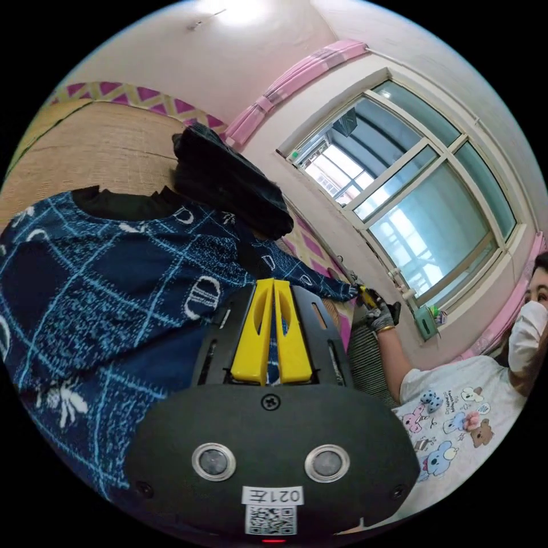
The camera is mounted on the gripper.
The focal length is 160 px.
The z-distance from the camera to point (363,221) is 1.24 meters.
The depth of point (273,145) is 1.30 meters.
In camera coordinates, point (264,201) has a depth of 0.44 meters.
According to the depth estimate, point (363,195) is 1.17 meters from the camera.
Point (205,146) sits 0.28 meters from the camera.
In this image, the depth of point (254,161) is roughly 1.38 meters.
